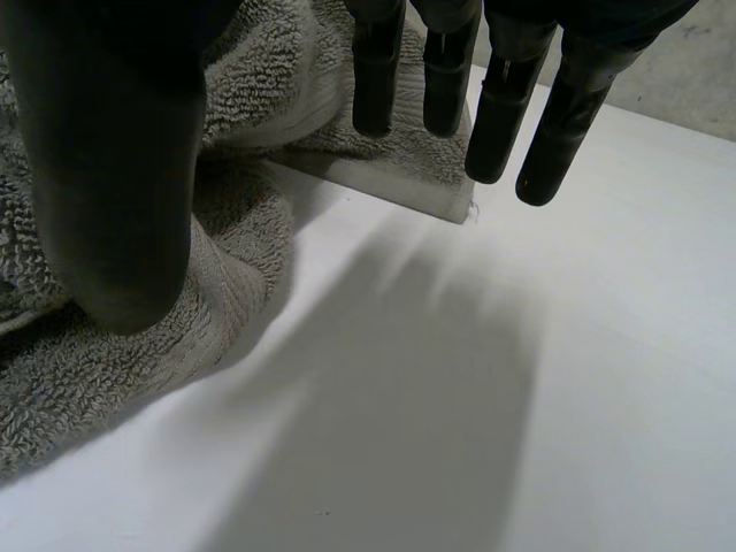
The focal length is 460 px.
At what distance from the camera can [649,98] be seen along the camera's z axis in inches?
23.95

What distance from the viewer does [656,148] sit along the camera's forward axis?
53.2 centimetres

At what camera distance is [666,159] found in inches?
20.36

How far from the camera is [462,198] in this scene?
0.351 m

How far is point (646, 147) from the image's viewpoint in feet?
1.740
